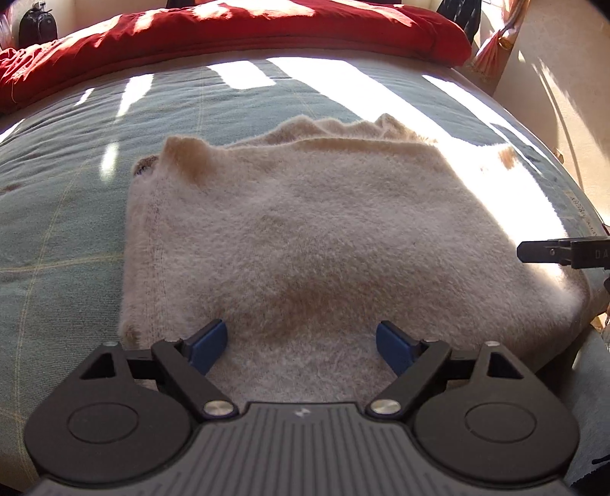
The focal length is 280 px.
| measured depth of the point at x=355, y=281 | 17.4 cm. |
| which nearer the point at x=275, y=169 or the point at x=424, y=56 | The point at x=275, y=169. |
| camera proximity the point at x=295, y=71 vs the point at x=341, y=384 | The point at x=341, y=384. |
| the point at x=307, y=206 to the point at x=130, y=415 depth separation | 15.8 cm. |
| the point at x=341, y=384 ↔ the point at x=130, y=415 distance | 11.5 cm. |
